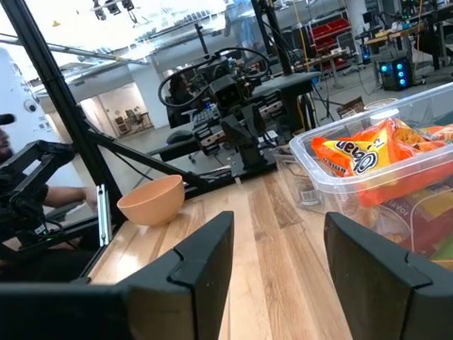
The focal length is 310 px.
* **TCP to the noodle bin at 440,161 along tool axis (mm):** 123
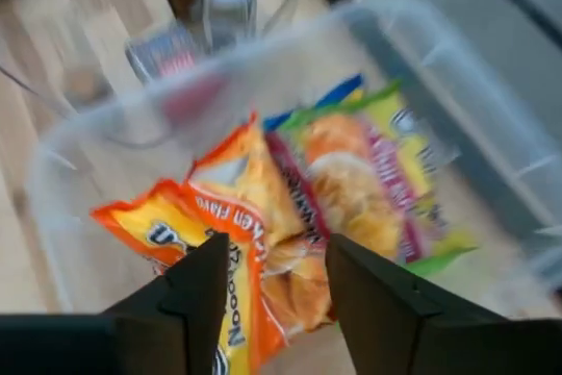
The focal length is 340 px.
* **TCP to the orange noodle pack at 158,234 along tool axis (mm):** 50
